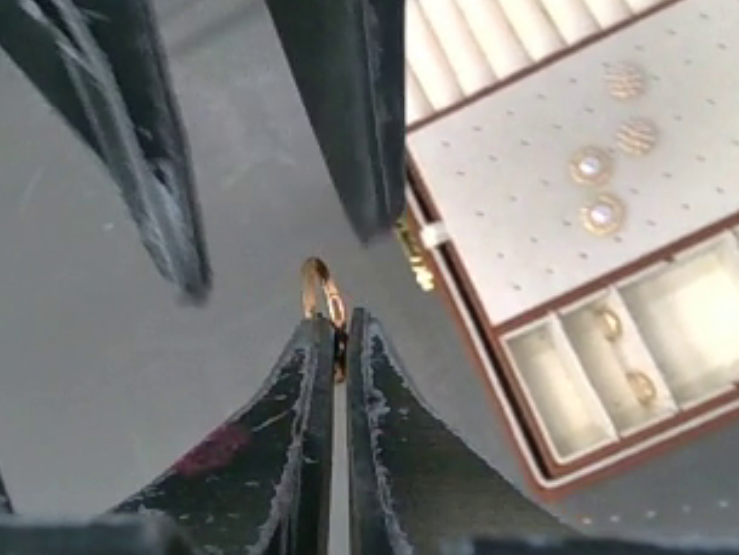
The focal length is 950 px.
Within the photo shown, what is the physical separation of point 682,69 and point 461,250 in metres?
0.115

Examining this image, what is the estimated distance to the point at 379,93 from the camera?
0.500 feet

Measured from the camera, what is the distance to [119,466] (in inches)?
18.36

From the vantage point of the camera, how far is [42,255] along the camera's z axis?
49.0 cm

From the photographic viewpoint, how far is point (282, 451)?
9.3 centimetres

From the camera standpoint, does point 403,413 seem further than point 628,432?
No

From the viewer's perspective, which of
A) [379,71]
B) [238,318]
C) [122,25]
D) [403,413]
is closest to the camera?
[403,413]

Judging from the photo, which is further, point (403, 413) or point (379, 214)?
point (379, 214)

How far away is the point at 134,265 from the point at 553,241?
217mm

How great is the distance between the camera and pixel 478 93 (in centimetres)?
39.2

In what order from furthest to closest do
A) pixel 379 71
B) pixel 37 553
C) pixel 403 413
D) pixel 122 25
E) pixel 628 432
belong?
pixel 628 432 > pixel 379 71 > pixel 122 25 > pixel 403 413 > pixel 37 553

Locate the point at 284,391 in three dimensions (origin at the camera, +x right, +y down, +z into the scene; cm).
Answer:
(-1.0, 1.3, 11.1)

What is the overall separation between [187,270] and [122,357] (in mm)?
341

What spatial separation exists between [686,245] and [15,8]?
0.281 meters

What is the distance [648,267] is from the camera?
370 mm

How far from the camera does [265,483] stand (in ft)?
0.281

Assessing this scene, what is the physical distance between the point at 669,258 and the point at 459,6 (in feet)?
0.453

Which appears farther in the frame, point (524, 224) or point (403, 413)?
point (524, 224)

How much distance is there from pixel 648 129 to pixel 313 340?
0.277 m

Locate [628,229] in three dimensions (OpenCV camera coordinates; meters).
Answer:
(0.102, -0.019, 0.372)

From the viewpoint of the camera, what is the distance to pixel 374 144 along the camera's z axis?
0.513 feet

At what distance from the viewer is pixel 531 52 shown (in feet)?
1.282

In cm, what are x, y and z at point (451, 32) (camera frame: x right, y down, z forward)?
(3.5, -10.4, 39.9)
